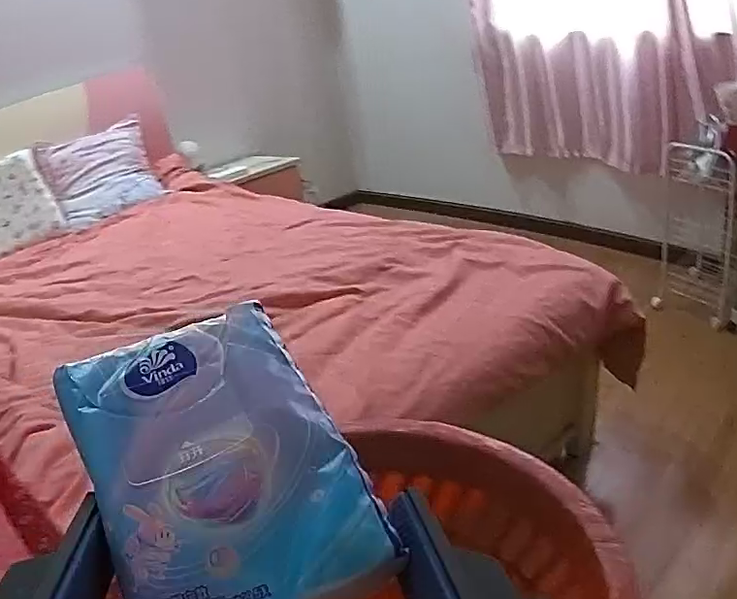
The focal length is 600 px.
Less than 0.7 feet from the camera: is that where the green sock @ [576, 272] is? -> No green sock in this image
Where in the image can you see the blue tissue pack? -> [220, 461]
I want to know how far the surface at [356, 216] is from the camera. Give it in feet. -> 5 feet
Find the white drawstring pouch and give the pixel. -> No white drawstring pouch visible
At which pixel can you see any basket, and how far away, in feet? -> [579, 500], 1 foot
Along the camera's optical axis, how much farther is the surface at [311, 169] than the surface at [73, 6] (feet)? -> 3 feet
